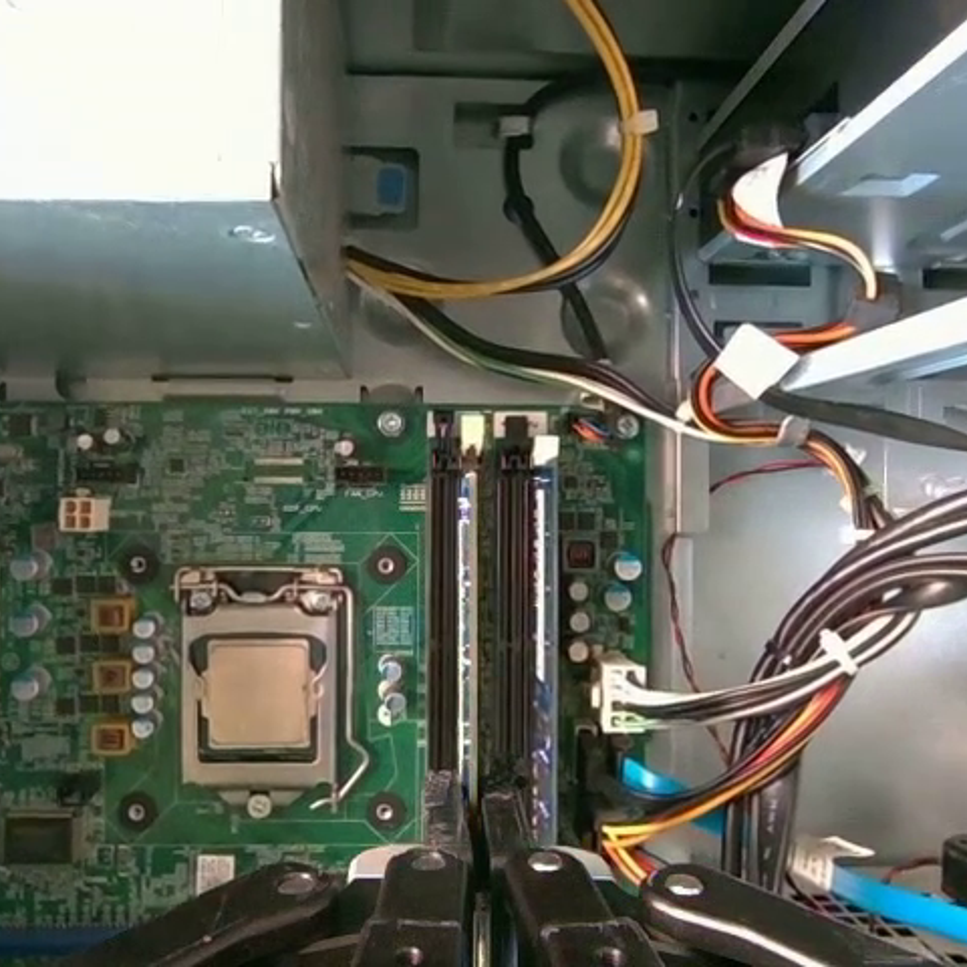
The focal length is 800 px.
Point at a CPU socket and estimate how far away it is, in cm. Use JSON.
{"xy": [266, 629], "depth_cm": 24.0}
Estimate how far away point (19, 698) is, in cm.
23.3
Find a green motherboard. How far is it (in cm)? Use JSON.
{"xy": [154, 615], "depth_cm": 24.1}
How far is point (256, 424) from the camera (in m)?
0.246
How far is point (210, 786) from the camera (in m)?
0.239
